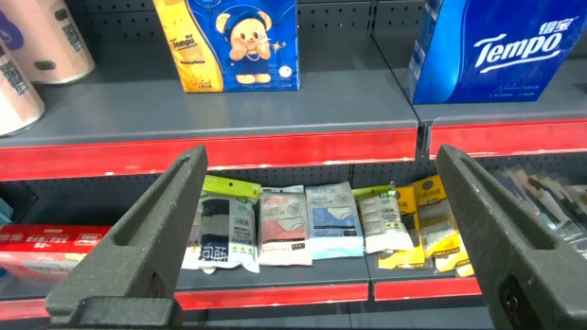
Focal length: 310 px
The point at column 513, row 41 is at a depth of 34.7 centimetres.
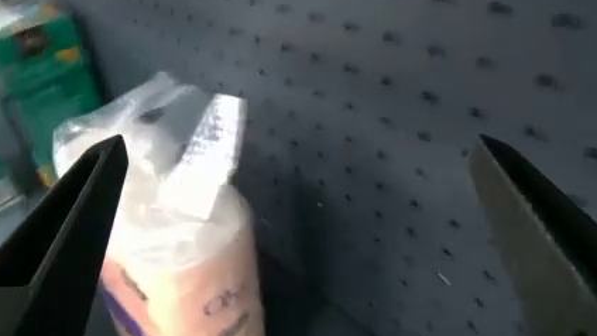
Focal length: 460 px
The point at column 294, row 256 is at a depth of 43.4 centimetres.
